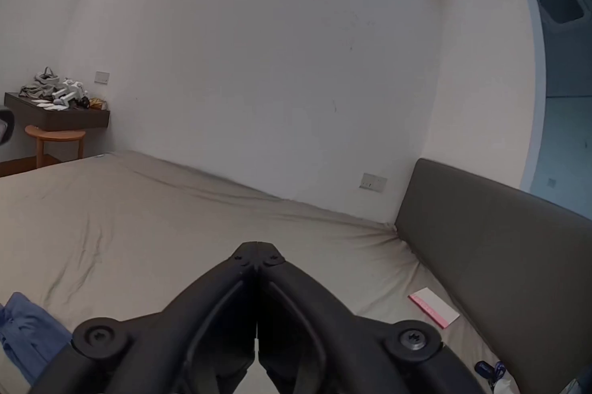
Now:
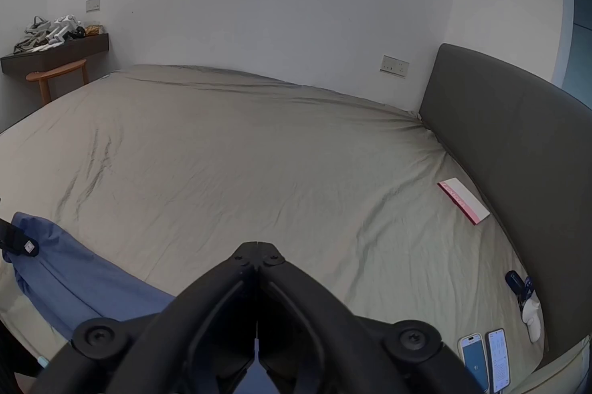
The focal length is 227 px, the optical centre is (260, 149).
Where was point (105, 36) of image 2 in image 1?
[107, 113]
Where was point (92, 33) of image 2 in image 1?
[95, 106]
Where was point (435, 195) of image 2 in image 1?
[405, 307]
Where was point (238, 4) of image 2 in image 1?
[235, 115]
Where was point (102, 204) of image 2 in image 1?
[93, 299]
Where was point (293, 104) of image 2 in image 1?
[275, 220]
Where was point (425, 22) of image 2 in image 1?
[404, 139]
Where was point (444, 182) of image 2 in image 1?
[415, 294]
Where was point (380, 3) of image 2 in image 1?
[363, 124]
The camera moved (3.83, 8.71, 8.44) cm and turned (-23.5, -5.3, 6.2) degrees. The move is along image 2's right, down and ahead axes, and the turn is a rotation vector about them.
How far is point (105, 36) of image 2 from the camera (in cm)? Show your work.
In image 1: (107, 113)
Lens distortion: too large to triangulate
Depth ≈ 131.4 cm
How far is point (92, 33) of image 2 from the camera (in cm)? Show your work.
In image 1: (95, 106)
Lens distortion: too large to triangulate
Depth ≈ 123.6 cm
